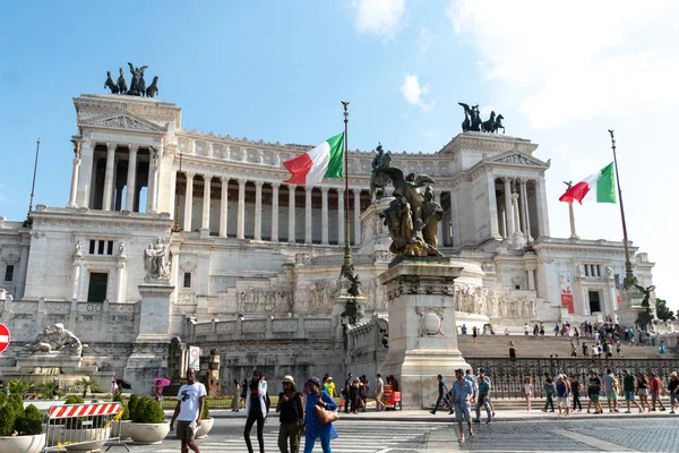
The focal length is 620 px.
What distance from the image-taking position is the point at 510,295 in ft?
205

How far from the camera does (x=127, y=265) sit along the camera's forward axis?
2429 inches

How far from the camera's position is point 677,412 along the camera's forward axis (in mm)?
21875

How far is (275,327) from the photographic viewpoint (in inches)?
1516

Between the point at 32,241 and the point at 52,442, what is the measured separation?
5422cm

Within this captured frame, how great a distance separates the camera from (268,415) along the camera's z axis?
23.5 m

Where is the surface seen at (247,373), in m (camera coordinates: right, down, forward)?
(-5.56, 8.84, 37.53)

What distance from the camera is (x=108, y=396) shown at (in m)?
25.4

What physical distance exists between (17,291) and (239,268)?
22.5 m

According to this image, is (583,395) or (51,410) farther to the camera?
(583,395)

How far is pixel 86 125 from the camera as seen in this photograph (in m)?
75.5

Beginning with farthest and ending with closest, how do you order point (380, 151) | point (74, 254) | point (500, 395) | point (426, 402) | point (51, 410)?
point (74, 254)
point (380, 151)
point (500, 395)
point (426, 402)
point (51, 410)

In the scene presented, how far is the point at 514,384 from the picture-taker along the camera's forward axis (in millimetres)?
24297

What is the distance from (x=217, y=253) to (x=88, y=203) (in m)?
19.1

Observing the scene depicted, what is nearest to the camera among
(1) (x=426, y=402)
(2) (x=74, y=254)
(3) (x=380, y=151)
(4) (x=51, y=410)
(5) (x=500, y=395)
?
(4) (x=51, y=410)

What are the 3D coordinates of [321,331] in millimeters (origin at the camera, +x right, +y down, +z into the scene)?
(-1077, 6429, 38219)

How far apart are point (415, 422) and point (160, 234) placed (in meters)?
50.4

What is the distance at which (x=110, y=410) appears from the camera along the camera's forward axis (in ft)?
44.7

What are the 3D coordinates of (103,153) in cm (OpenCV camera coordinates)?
(-3000, -928, 7912)

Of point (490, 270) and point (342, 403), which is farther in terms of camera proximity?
point (490, 270)

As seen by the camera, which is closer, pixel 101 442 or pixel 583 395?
pixel 101 442

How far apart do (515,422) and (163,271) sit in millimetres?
27064

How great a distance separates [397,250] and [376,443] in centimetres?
755
